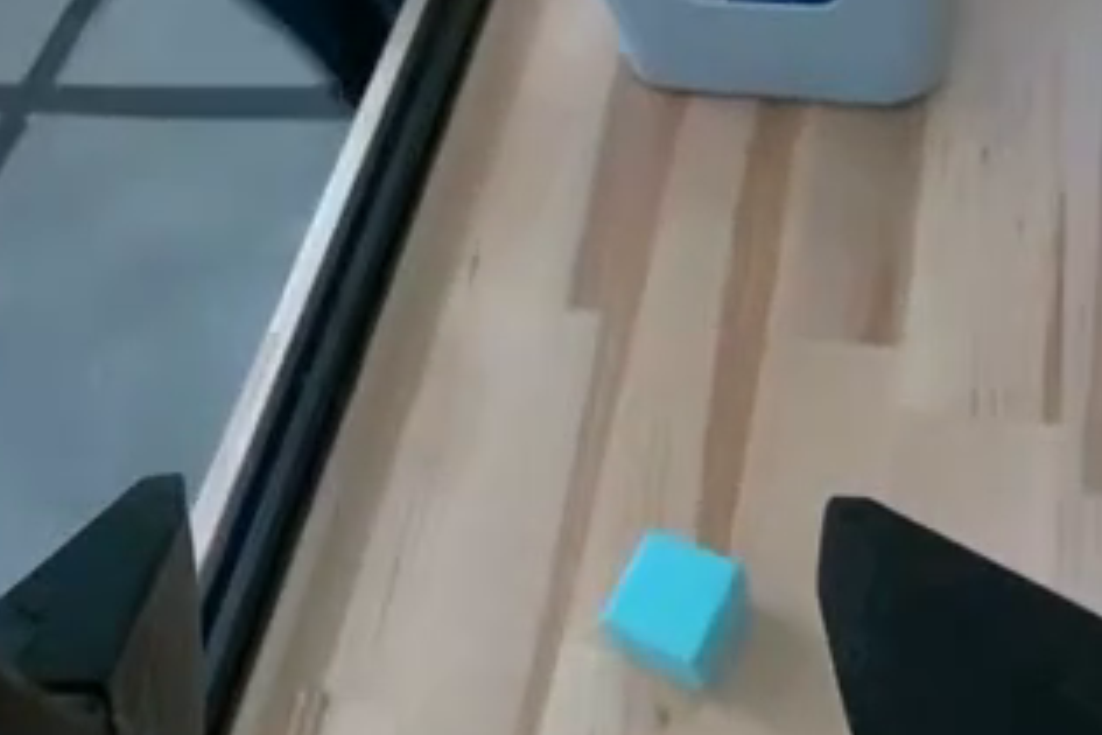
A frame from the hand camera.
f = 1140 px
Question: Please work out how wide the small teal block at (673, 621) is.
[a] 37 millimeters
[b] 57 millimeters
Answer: [a]

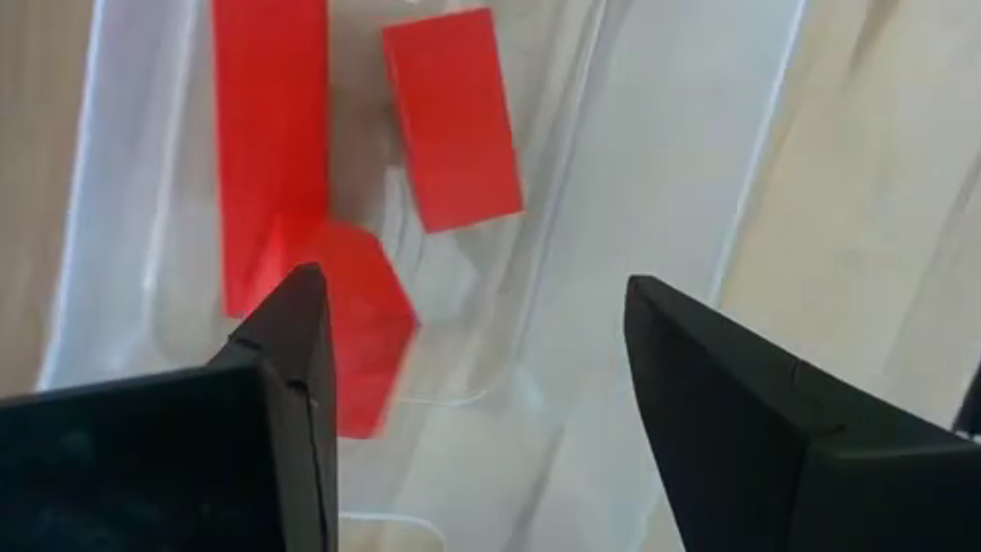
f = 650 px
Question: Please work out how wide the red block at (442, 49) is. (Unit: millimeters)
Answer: 30 millimeters

